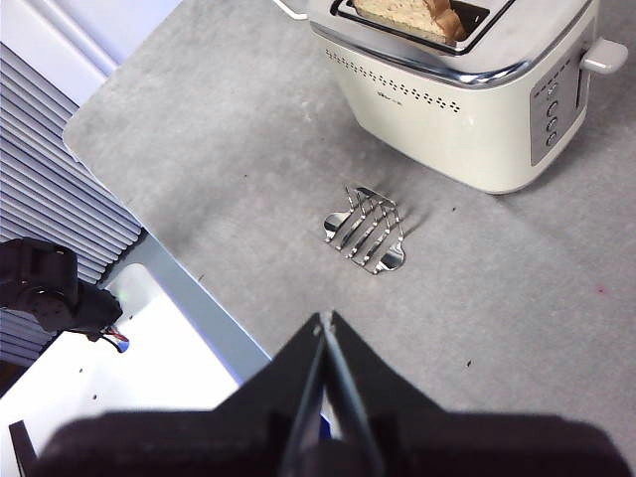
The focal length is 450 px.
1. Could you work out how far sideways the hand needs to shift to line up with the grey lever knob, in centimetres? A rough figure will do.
22 to the right
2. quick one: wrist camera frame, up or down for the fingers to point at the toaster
up
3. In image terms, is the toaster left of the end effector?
no
